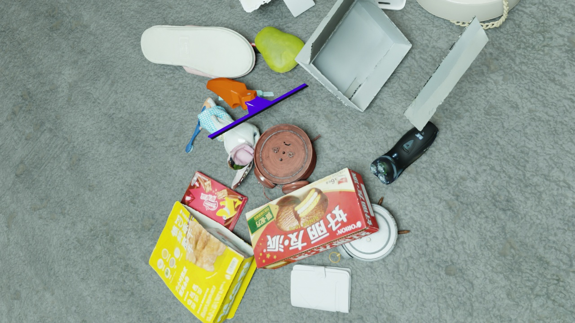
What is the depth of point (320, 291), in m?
0.763
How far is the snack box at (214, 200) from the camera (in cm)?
88.2
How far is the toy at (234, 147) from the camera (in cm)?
86.8
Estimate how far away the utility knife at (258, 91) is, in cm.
90.3
